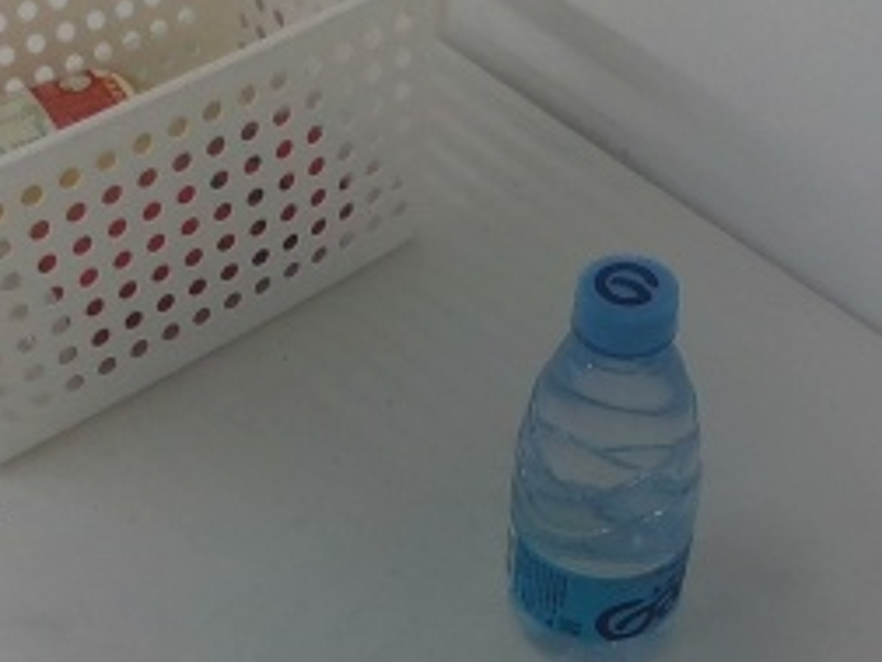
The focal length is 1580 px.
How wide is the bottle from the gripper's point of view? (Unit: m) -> 0.061 m or so.
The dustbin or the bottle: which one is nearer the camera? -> The bottle is the nearer one.
